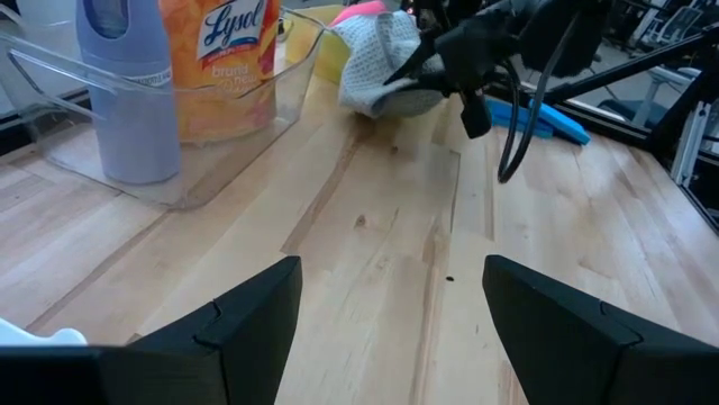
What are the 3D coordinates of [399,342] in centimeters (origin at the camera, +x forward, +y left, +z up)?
(24.4, -2.5, -9.2)

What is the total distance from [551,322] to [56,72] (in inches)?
11.40

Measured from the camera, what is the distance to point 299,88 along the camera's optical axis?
1.368 feet

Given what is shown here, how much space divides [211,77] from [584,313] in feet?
1.072

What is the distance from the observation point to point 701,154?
65.2cm

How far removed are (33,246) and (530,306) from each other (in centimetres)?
28.8

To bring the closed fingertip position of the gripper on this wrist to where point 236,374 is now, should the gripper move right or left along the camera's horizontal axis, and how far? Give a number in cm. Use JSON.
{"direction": "left", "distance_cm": 3.2}

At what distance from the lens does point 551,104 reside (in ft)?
2.236

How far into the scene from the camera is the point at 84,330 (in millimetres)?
199

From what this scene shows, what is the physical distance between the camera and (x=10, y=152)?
283 millimetres

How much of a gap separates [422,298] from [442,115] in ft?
1.175

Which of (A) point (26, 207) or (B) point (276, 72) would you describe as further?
(B) point (276, 72)

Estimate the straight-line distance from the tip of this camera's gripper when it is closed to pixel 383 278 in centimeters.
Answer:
17.8

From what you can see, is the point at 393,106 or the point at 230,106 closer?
the point at 230,106

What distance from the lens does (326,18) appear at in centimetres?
61.5

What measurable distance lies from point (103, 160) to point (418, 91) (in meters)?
0.321

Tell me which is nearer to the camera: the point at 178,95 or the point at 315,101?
the point at 178,95

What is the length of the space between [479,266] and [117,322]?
270mm

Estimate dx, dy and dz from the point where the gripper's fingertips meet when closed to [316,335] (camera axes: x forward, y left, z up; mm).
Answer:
(123, 40, -64)

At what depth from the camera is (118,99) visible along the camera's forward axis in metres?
0.234

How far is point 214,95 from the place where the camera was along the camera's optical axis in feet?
1.013

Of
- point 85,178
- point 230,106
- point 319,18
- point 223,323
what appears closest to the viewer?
point 223,323

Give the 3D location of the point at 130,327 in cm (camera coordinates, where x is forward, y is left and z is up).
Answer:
(20.7, 13.3, -7.0)

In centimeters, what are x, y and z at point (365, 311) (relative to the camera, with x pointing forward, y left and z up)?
(25.6, -0.2, -7.4)

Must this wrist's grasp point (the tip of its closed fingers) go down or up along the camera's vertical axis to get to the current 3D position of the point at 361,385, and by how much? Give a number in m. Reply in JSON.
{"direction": "down", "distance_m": 0.087}

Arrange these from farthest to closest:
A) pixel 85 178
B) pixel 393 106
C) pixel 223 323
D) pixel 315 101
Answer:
pixel 315 101
pixel 393 106
pixel 85 178
pixel 223 323

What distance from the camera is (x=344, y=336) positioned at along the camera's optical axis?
237 millimetres
